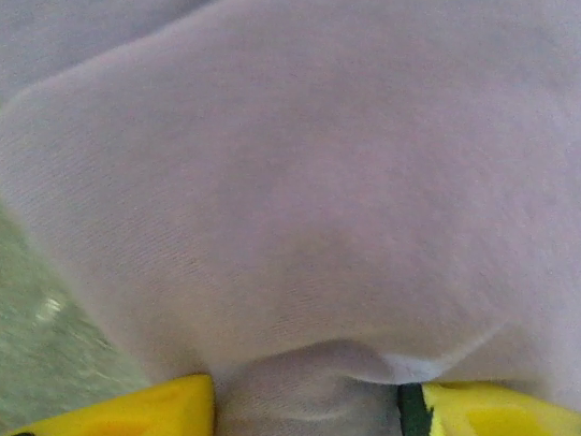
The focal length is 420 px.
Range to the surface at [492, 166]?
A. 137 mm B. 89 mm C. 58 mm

B. 89 mm

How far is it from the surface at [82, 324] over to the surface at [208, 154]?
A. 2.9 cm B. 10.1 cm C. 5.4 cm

C. 5.4 cm

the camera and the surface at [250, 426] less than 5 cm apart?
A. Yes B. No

B. No

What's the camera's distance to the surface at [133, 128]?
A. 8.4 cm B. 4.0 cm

A. 8.4 cm

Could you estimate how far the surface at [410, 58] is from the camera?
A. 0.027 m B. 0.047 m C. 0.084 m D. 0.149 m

C. 0.084 m

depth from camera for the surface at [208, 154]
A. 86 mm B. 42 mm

A. 86 mm

